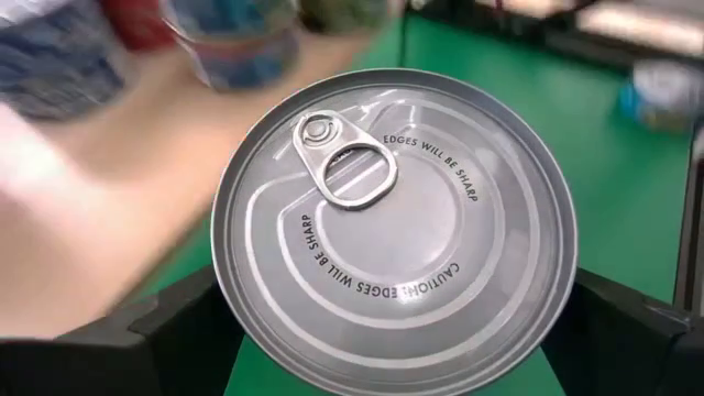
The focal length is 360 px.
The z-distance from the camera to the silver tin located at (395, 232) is 3.1 inches.
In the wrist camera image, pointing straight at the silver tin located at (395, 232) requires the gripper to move up.
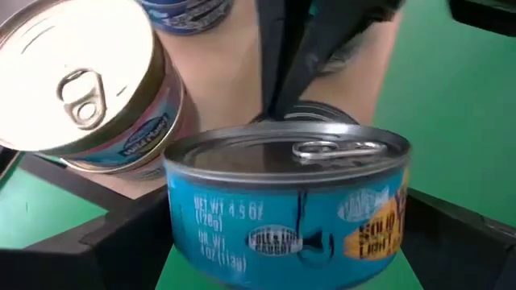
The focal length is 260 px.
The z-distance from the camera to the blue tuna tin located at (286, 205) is 2.3 inches.
